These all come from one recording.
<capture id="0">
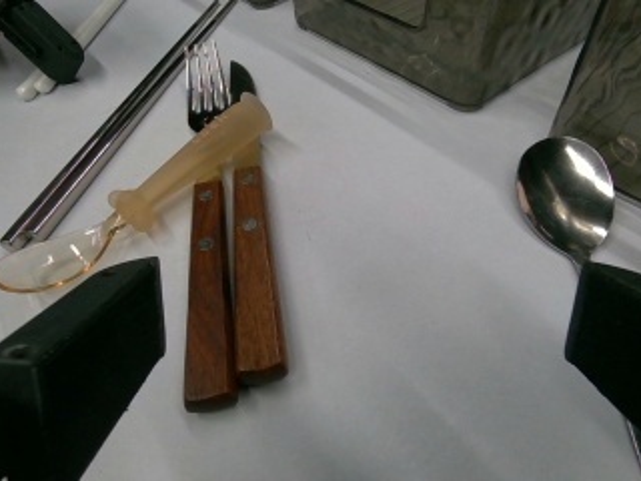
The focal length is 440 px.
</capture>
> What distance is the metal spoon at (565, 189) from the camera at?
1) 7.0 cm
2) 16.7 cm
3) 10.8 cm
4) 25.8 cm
2) 16.7 cm
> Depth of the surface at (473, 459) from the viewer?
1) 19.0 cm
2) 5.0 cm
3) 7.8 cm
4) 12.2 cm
4) 12.2 cm
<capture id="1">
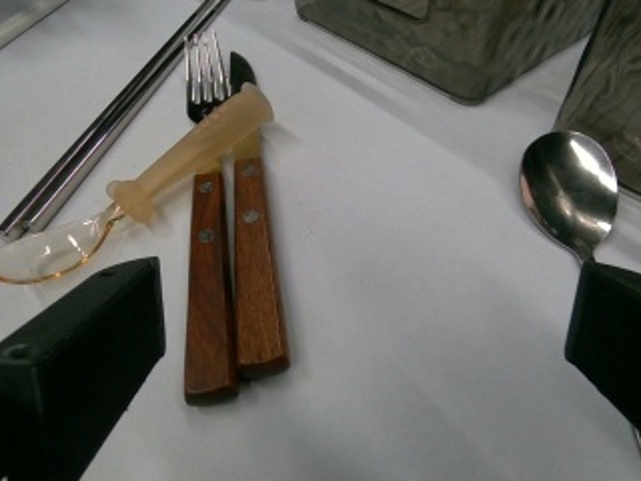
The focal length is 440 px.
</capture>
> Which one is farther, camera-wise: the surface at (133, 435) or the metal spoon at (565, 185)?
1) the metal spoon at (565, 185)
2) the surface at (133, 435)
1) the metal spoon at (565, 185)
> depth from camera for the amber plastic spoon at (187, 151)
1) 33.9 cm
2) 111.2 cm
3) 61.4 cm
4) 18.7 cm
4) 18.7 cm
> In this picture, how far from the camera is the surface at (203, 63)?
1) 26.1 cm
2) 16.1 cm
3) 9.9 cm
1) 26.1 cm
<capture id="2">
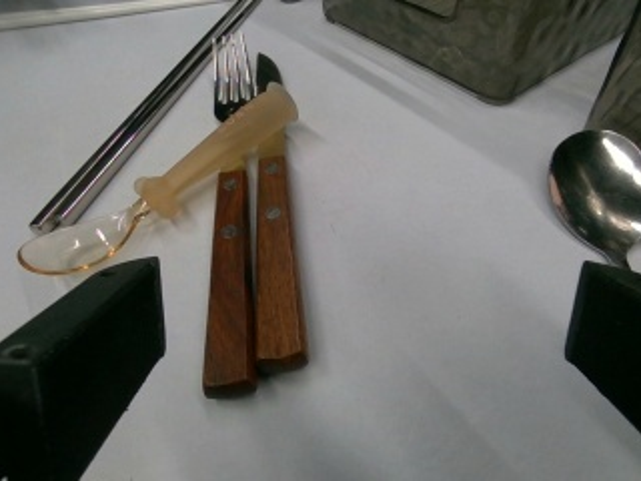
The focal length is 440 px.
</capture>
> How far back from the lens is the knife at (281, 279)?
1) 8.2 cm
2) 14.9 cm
2) 14.9 cm
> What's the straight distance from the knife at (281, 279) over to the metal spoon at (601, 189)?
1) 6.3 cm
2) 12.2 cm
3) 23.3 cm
2) 12.2 cm
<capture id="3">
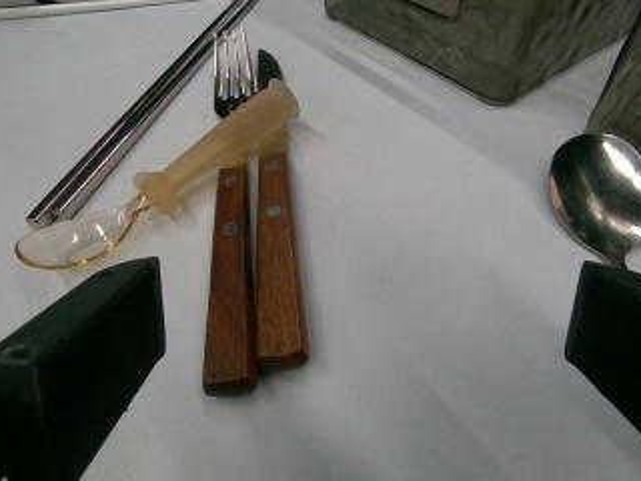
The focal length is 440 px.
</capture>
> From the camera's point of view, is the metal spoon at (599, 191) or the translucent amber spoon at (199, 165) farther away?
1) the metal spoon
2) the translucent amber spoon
2) the translucent amber spoon
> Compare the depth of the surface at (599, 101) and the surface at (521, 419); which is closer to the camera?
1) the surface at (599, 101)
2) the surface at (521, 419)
2) the surface at (521, 419)
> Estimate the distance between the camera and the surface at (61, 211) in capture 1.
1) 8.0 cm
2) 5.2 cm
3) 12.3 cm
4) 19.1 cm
4) 19.1 cm
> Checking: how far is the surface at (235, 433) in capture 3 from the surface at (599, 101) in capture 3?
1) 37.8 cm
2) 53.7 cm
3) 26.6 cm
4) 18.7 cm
4) 18.7 cm
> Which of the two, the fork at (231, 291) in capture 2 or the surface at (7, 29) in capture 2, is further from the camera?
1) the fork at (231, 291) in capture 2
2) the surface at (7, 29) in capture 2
2) the surface at (7, 29) in capture 2
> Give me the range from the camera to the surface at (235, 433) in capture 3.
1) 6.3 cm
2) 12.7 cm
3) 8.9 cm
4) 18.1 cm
2) 12.7 cm
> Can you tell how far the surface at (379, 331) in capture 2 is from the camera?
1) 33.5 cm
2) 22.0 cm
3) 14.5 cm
3) 14.5 cm
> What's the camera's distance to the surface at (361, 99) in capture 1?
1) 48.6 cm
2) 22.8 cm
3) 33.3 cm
2) 22.8 cm
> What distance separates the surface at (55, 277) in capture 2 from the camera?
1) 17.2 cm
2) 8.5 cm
1) 17.2 cm
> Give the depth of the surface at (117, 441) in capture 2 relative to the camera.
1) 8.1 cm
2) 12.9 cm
2) 12.9 cm
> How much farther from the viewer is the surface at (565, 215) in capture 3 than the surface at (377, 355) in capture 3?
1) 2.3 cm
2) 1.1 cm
1) 2.3 cm
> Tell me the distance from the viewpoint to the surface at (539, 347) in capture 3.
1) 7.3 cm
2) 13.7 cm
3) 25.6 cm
2) 13.7 cm
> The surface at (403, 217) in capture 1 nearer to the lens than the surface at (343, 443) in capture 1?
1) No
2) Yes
1) No
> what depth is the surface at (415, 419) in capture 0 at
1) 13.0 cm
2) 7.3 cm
1) 13.0 cm
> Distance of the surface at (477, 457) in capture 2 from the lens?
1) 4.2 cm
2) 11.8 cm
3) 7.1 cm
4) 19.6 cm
2) 11.8 cm
